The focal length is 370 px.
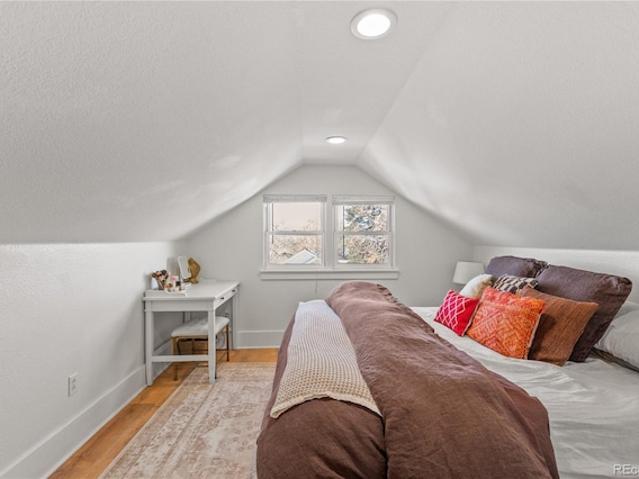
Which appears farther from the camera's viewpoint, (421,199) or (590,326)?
(421,199)

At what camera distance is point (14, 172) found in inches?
51.5

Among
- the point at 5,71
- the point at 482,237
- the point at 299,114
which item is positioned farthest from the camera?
the point at 482,237

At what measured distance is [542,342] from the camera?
1857 mm

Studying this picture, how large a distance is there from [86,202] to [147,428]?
1493 mm

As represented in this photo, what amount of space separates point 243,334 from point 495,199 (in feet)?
9.61

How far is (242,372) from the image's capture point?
11.1 feet

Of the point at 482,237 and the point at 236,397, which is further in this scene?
the point at 482,237

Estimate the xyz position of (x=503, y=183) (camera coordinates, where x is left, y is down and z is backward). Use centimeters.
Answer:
(-117, -35, -236)

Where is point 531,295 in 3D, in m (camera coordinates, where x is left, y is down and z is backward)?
(-1.21, 0.32, -2.11)

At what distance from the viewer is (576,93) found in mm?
1391

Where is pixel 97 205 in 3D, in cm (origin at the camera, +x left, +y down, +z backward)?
(113, -17, -192)

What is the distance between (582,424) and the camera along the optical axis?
1.32 meters

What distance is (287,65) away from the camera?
1.76 m

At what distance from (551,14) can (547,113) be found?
0.51 m

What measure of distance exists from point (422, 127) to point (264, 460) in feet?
6.54

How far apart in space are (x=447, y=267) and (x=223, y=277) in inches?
101

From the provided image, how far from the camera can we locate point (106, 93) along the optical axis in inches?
48.3

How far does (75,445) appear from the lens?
2202 millimetres

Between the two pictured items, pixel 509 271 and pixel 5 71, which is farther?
pixel 509 271

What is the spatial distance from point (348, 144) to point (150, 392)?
104 inches

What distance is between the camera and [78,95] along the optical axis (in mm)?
1157

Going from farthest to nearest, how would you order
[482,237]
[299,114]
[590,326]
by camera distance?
[482,237] > [299,114] > [590,326]
